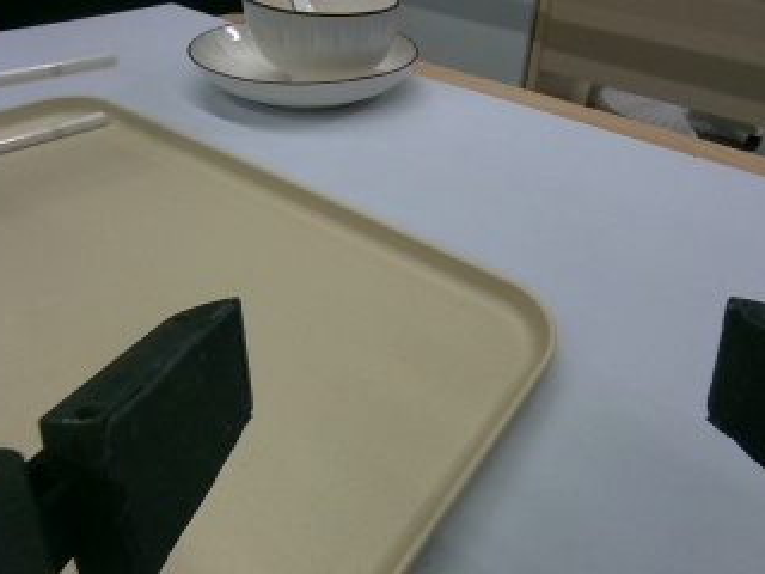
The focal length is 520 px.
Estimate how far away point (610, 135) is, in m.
0.39
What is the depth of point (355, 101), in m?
0.41
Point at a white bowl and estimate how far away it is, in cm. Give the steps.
Position in the image: (328, 41)
Edges: (254, 39), (393, 39)
Apparent size = 393 - 254 = 139 px
True size: about 9.8 cm
Distance from the camera = focal length * true size / apparent size = 520 * 9.8 / 139 = 36.7 cm
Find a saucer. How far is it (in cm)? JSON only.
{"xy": [225, 53], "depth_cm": 42.7}
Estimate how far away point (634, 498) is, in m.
0.17
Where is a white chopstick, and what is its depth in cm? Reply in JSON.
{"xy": [92, 120], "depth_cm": 33.7}
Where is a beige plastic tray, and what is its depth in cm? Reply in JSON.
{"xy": [113, 226], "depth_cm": 26.1}
